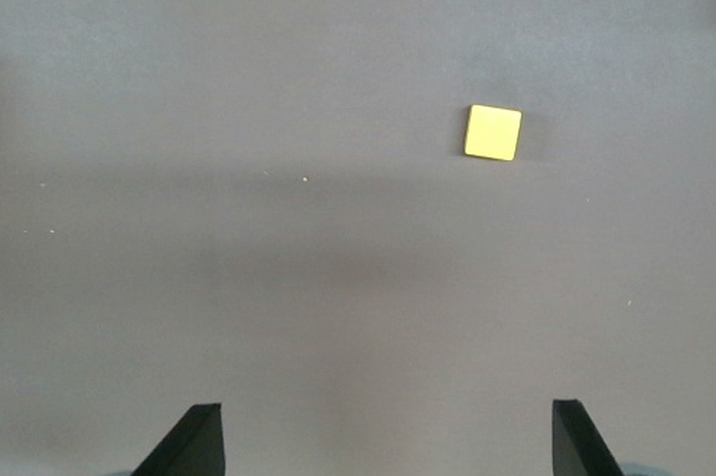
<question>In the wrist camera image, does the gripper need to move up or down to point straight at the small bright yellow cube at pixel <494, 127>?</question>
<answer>For pointing at the small bright yellow cube at pixel <494, 127>, the required shift in the wrist image is up.</answer>
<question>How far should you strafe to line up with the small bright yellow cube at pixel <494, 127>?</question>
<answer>For the fingers to line up with the small bright yellow cube at pixel <494, 127>, the hand should shift 0.084 m right.</answer>
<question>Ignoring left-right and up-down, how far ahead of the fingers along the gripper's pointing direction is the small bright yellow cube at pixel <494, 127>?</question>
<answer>Along the gripper's pointing direction, the small bright yellow cube at pixel <494, 127> lies ahead of the fingertips by 0.411 m.</answer>
